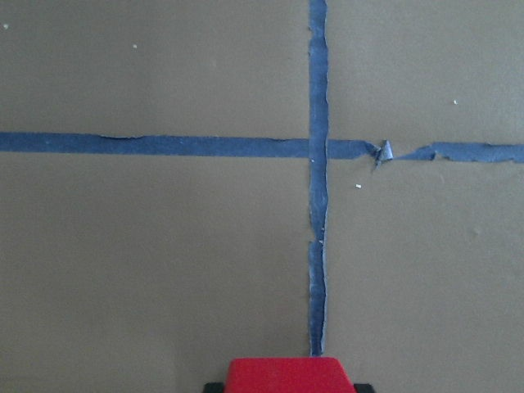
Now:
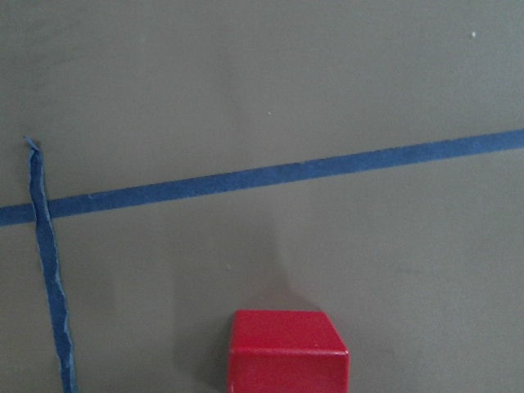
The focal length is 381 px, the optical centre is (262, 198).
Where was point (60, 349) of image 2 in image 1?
out of view
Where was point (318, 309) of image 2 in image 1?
out of view
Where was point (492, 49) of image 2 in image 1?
[28, 46]
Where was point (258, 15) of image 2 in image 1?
out of view
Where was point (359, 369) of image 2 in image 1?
out of view
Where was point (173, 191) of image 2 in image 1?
out of view
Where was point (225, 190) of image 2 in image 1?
out of view
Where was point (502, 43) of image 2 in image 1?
[40, 42]
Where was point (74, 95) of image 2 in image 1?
out of view
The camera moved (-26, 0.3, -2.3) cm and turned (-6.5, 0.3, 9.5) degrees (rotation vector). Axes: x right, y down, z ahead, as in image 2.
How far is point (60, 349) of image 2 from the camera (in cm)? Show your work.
Same point in image 1: out of view, so can't triangulate
Estimated depth ~ 20.1 cm
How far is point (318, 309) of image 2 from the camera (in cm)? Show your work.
Same point in image 1: out of view, so can't triangulate
Estimated depth ~ 20.8 cm
